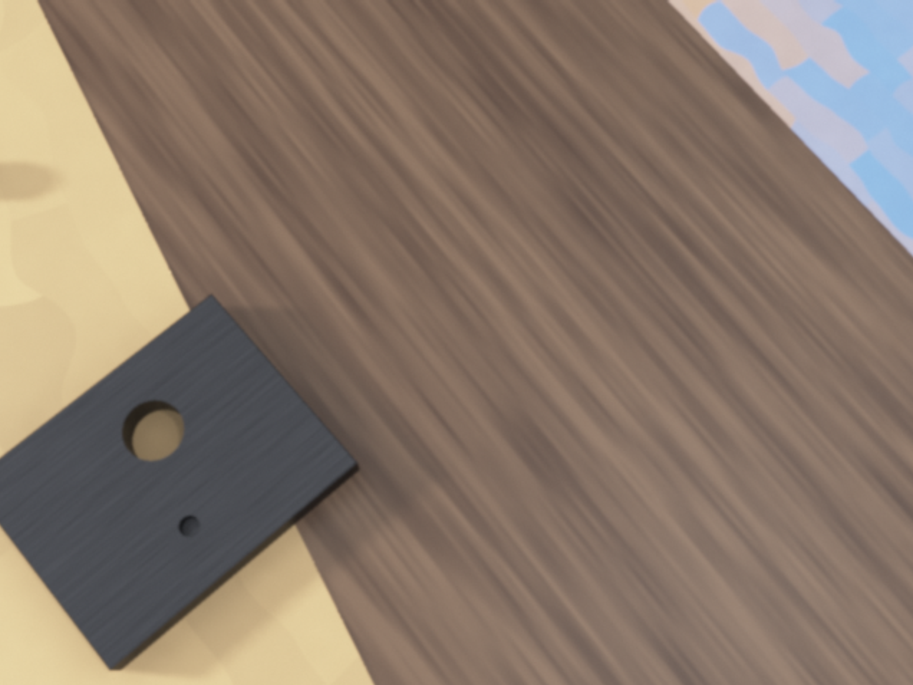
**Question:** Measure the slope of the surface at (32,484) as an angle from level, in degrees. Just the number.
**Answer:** 0

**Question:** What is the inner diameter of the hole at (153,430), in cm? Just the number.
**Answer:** 1.9

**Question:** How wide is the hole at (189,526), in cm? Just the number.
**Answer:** 0.6

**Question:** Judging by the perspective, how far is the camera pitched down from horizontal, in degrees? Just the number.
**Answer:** 72

